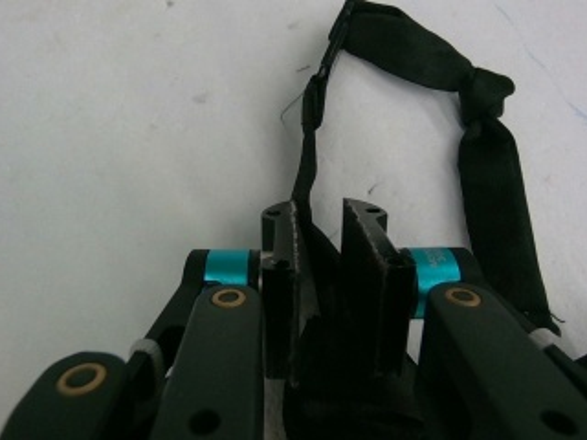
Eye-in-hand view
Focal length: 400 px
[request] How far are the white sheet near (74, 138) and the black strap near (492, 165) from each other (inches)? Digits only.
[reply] 4.6
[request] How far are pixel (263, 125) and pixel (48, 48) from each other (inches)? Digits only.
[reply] 2.5
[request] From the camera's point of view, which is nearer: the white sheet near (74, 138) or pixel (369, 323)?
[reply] pixel (369, 323)
